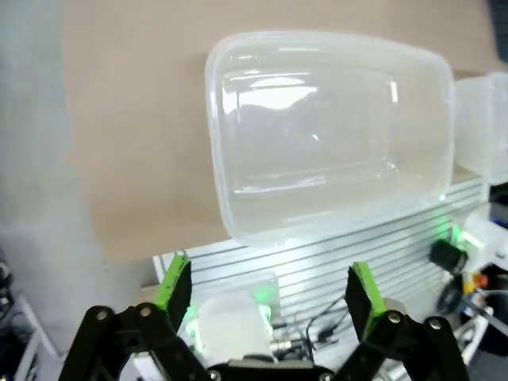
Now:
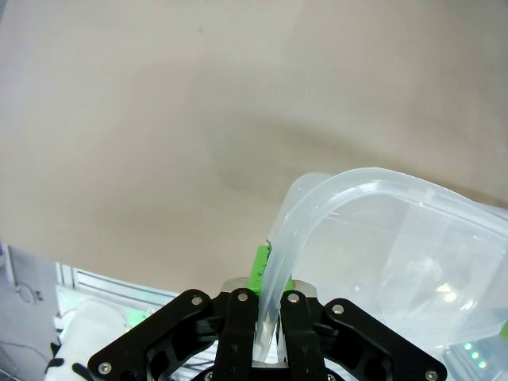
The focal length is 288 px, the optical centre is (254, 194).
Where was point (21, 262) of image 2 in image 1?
[57, 329]
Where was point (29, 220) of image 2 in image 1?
[167, 209]
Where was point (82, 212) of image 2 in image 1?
[240, 168]
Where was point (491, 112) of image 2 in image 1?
[472, 17]
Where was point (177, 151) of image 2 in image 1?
[320, 80]
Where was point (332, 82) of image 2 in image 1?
[394, 14]
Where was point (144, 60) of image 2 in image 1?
[271, 11]
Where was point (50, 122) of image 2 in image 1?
[181, 85]
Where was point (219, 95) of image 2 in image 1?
[337, 32]
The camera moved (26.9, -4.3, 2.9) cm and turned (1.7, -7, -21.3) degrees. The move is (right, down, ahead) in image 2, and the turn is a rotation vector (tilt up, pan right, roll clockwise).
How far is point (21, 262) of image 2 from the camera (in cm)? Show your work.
Same point in image 1: (57, 329)
Lens distortion: too large to triangulate
Depth by eye ~ 132.1 cm
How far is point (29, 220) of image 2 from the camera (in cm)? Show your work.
Same point in image 1: (167, 209)
Lens distortion: too large to triangulate
Depth by eye ~ 34.0 cm
